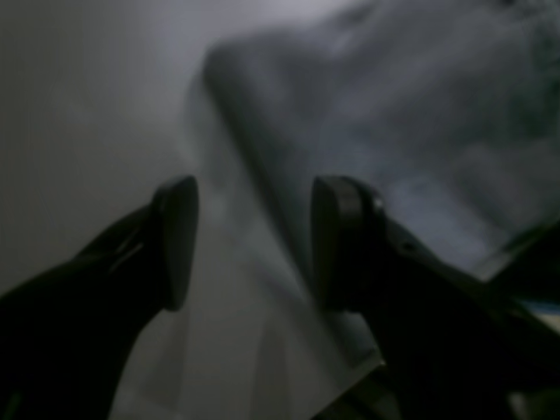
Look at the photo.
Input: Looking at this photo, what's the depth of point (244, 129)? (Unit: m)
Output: 0.193m
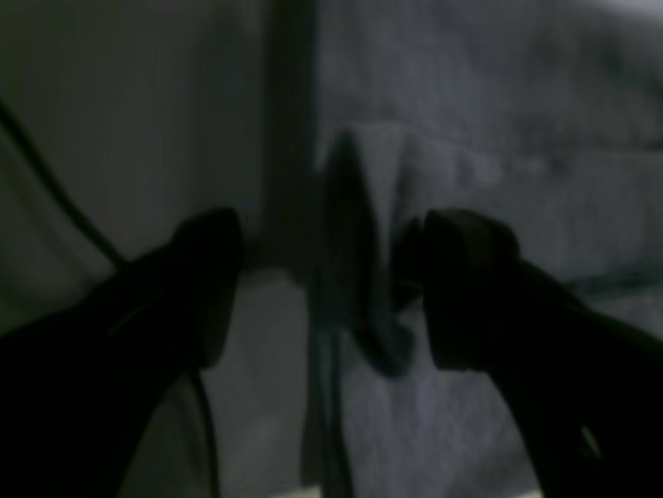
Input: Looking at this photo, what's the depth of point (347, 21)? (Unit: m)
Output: 0.123m
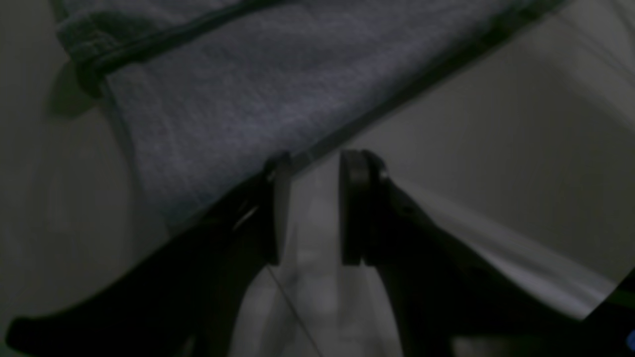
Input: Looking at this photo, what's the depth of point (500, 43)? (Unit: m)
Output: 0.154m
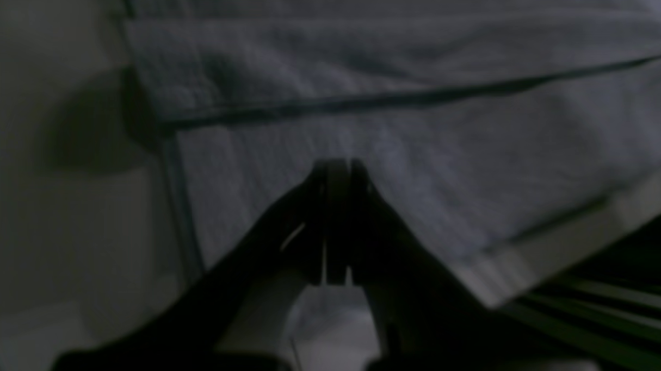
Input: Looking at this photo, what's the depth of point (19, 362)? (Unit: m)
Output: 0.103m
